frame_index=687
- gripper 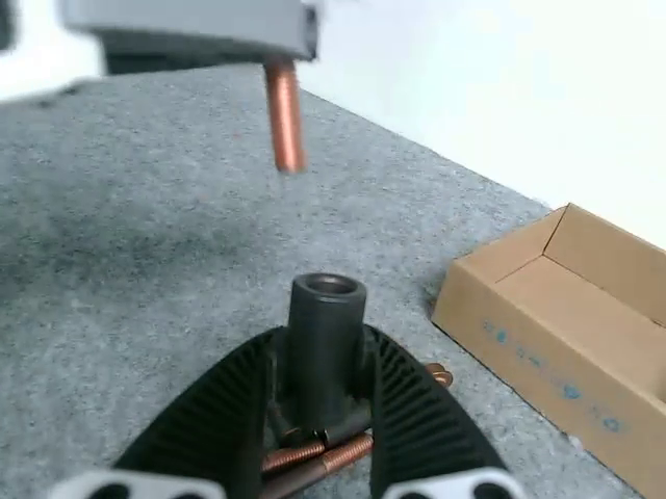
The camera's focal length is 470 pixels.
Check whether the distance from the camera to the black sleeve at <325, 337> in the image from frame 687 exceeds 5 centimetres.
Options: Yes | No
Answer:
Yes
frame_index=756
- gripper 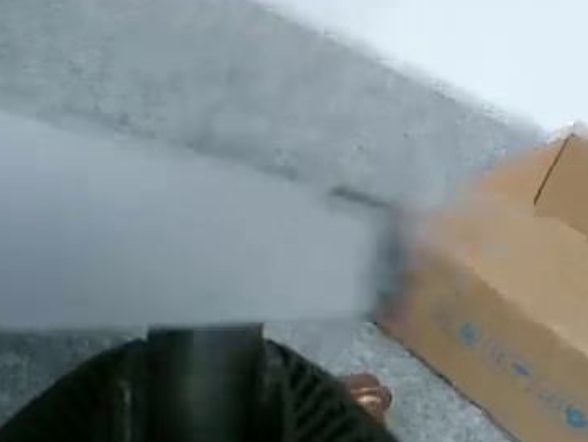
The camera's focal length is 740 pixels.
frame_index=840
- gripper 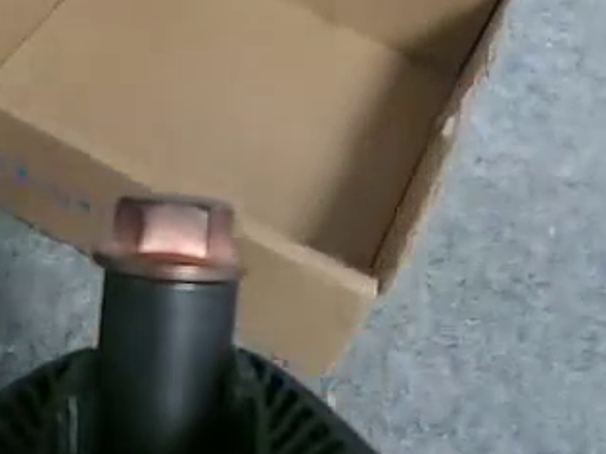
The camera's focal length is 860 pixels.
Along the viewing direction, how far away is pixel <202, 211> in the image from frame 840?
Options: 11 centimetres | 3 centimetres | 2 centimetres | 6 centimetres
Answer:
11 centimetres
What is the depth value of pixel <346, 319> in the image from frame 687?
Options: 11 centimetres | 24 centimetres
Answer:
11 centimetres
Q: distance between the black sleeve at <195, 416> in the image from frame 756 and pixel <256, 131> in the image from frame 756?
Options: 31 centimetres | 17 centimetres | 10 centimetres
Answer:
31 centimetres
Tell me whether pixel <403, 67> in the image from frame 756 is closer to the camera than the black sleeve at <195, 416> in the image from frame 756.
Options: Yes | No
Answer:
No
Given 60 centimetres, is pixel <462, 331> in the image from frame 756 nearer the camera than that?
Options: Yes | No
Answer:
Yes
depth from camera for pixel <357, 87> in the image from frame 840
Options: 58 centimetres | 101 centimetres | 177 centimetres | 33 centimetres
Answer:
33 centimetres
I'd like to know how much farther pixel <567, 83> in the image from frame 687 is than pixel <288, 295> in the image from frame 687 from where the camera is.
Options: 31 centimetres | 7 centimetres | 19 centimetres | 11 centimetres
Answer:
11 centimetres
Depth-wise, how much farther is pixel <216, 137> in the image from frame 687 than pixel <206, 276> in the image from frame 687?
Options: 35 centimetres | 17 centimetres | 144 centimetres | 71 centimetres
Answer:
17 centimetres
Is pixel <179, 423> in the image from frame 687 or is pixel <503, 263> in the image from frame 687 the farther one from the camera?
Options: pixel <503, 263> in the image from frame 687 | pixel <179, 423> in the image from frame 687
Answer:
pixel <503, 263> in the image from frame 687
